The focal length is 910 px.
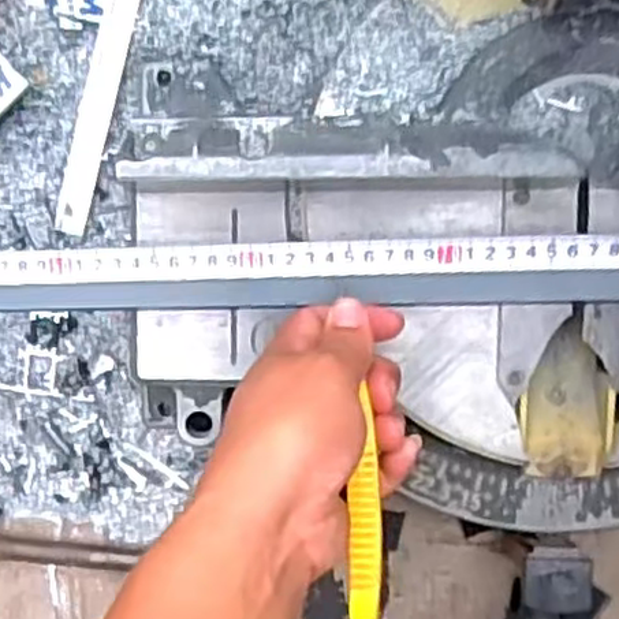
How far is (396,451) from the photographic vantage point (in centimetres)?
44.3

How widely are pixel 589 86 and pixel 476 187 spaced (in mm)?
76

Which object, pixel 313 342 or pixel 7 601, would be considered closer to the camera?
pixel 313 342

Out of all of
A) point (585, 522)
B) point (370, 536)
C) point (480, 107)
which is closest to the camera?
point (370, 536)

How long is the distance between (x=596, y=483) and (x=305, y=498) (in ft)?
0.766

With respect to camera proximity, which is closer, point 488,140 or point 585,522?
point 488,140

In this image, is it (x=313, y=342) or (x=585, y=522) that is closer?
(x=313, y=342)

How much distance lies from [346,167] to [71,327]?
230 millimetres

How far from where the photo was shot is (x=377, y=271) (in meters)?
0.471

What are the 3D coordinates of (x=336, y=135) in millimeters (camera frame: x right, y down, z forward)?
(13, -86, 465)

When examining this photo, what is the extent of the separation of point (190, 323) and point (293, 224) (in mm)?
77

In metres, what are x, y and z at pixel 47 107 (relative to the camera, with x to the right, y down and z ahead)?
(-0.166, -0.128, 0.570)

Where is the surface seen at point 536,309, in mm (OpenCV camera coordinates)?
(119, 1, 500)

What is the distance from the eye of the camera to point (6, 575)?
577 millimetres

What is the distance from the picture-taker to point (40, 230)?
0.577 m

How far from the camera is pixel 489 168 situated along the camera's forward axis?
435mm

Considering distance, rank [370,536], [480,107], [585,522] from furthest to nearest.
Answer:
[585,522] > [480,107] > [370,536]

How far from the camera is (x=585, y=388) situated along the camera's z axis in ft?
1.733

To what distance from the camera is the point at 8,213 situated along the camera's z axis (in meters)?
0.574

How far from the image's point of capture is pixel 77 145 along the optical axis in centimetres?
57.0

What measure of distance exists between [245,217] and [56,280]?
107 millimetres

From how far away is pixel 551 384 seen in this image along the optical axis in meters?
0.533

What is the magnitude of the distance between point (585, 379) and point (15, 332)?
34.6 centimetres
